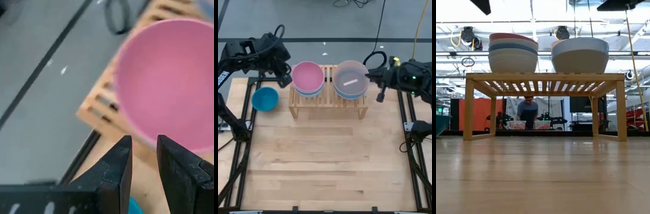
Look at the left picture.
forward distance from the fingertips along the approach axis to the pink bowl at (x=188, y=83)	0.137 m
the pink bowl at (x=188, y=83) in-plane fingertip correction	right 0.061 m, then up 0.004 m
